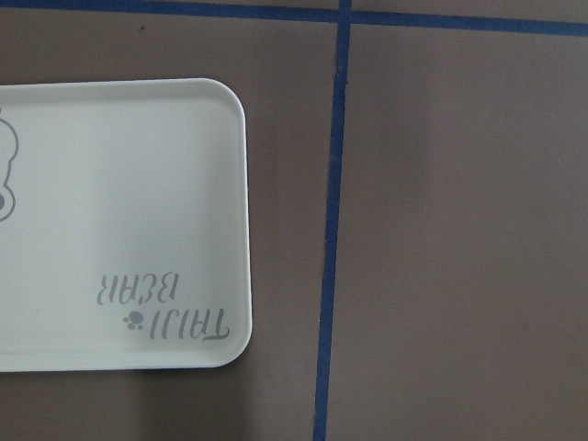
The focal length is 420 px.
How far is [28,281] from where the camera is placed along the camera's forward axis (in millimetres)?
342

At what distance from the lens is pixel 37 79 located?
1.112ft

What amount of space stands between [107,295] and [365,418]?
0.761 ft

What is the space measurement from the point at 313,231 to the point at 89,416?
238mm

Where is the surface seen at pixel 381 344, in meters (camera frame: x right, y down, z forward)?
(0.070, 0.102, 0.346)

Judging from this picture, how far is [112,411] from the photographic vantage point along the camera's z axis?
34.7 centimetres

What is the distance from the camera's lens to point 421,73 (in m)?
0.339

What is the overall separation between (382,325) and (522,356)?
11.7 cm

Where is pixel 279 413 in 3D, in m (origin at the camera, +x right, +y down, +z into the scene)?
(-0.013, 0.159, 0.347)

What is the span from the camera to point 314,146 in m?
0.340

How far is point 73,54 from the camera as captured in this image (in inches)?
13.32

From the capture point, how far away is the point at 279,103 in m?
0.339

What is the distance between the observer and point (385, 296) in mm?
345

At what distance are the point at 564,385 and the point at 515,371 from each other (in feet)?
0.139

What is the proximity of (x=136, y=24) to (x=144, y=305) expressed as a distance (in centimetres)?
22.5

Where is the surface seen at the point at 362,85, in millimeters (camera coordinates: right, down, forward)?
(54, -107, 340)

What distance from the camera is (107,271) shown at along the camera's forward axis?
34.3 cm

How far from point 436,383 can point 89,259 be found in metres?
0.299
